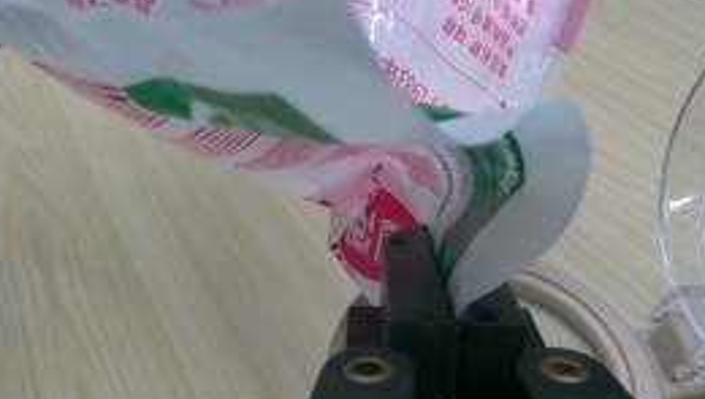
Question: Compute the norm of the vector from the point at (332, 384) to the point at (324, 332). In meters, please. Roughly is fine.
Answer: 0.19m

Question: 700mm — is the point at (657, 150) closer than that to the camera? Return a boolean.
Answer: true

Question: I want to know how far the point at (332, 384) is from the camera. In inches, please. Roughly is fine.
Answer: 3in

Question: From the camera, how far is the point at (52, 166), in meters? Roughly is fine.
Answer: 0.34m

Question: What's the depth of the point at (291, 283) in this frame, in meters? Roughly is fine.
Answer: 0.28m

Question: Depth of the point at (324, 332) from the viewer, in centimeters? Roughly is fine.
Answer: 26cm

